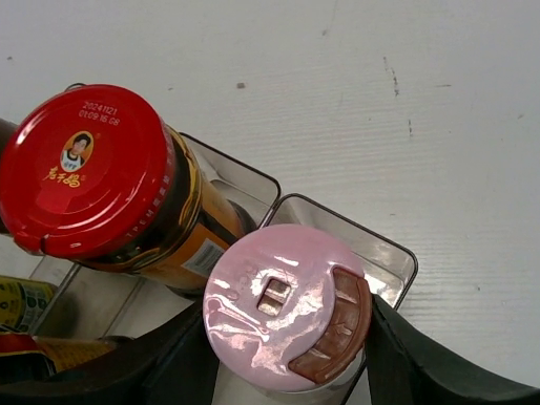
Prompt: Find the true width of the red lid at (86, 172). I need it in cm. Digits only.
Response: 6.3

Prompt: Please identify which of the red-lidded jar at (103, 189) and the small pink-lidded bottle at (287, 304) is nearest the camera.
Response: small pink-lidded bottle

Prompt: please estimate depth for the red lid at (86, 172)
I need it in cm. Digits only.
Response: 13.9

